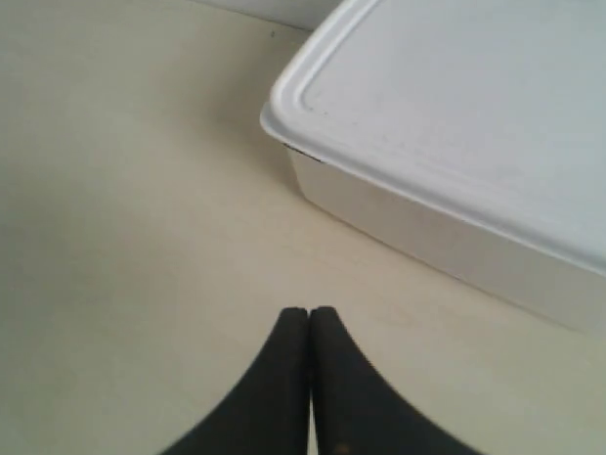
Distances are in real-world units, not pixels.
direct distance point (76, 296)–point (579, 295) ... 23.1 centimeters
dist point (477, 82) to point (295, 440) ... 18.2 centimeters
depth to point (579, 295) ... 18.0 centimeters
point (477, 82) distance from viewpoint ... 20.5 centimeters
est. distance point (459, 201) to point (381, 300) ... 7.2 centimeters
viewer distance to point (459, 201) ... 17.4 centimeters
